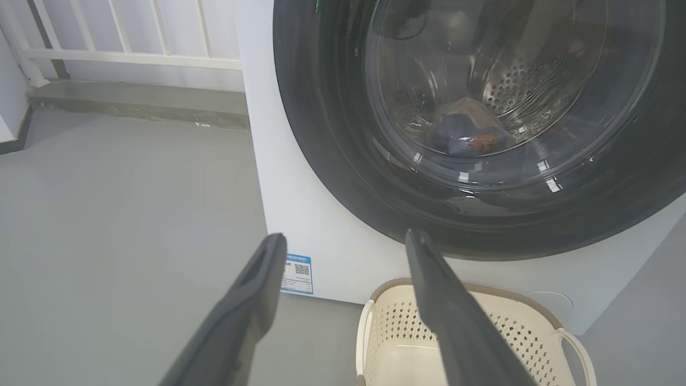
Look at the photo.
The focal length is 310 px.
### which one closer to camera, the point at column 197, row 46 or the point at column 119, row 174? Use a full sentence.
Of the point at column 197, row 46 and the point at column 119, row 174, the camera is closer to the point at column 119, row 174.

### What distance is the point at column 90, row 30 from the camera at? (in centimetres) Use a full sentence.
Measured from the camera, the point at column 90, row 30 is 127.4 cm away.

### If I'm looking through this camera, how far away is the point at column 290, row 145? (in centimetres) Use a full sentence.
The estimated depth of the point at column 290, row 145 from the camera is 43.0 cm.

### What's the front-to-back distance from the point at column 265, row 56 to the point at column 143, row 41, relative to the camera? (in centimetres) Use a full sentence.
Compared with the point at column 265, row 56, the point at column 143, row 41 is farther from the lens by 90.0 cm.

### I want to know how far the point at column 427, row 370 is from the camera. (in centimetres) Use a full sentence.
The distance between the lens and the point at column 427, row 370 is 51.6 cm.

